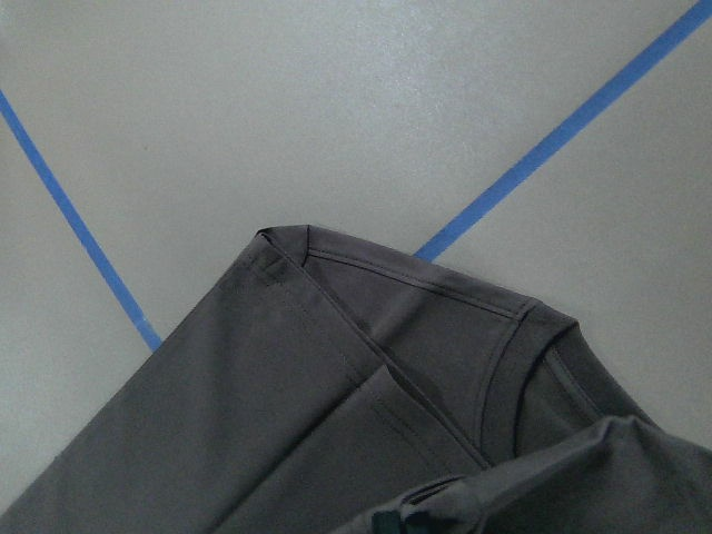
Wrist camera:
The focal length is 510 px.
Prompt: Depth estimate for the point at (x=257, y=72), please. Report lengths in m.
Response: ~0.338 meters

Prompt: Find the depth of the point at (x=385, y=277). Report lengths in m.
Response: ~0.294 meters

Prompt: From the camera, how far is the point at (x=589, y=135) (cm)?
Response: ~27.3 centimeters

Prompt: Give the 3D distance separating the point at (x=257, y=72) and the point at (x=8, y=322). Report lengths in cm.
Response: ~25.5 centimeters

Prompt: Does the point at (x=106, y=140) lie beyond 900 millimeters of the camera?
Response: no

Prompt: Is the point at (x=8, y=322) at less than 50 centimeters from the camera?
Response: yes

